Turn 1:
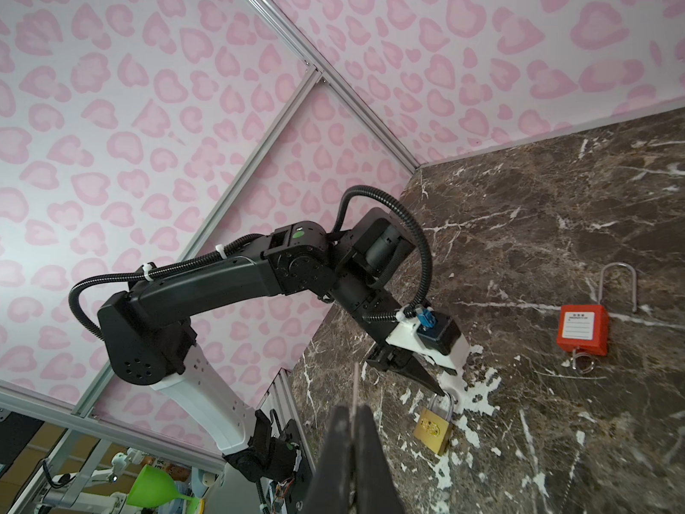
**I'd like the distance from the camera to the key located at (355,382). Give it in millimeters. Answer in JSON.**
{"answer_mm": 559}

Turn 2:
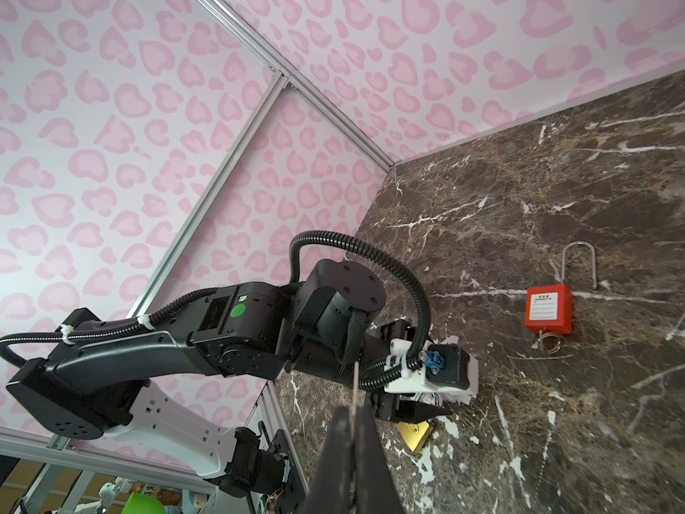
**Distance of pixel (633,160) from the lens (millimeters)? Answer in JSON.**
{"answer_mm": 323}

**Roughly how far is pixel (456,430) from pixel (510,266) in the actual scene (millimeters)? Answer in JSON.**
{"answer_mm": 210}

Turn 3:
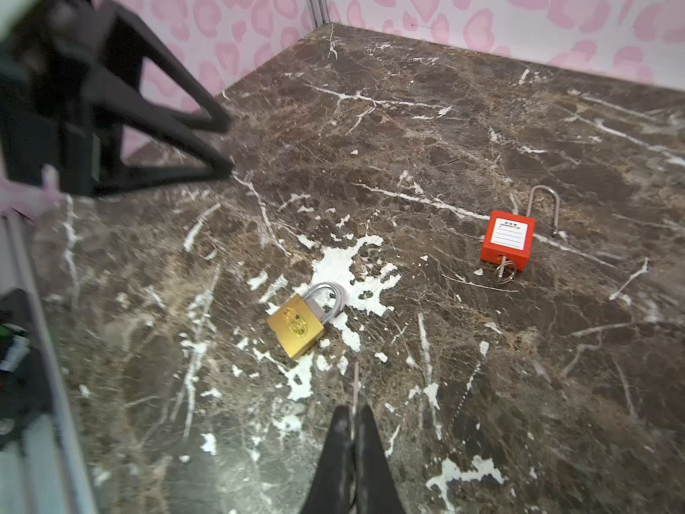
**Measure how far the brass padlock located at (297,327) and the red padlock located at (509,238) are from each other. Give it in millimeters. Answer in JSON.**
{"answer_mm": 210}

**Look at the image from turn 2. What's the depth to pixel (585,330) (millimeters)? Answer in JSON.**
{"answer_mm": 283}

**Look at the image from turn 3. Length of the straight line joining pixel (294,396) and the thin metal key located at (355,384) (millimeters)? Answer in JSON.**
{"answer_mm": 55}

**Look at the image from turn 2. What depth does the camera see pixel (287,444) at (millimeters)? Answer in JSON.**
{"answer_mm": 615}

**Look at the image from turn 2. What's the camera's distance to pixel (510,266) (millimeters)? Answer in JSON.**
{"answer_mm": 386}

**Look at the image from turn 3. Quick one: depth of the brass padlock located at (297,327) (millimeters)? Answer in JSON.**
{"answer_mm": 265}

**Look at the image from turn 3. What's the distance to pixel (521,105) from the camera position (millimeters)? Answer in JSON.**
{"answer_mm": 385}

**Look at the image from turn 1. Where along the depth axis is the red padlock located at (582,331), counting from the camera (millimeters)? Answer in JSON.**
{"answer_mm": 296}

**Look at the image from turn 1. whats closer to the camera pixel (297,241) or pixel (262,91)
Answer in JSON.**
{"answer": "pixel (297,241)"}

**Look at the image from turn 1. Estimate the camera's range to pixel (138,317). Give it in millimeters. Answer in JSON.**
{"answer_mm": 354}

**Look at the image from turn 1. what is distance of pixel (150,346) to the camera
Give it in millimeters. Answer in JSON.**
{"answer_mm": 363}

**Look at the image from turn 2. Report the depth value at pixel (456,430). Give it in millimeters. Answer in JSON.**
{"answer_mm": 341}

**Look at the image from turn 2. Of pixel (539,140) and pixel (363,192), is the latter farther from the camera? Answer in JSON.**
{"answer": true}

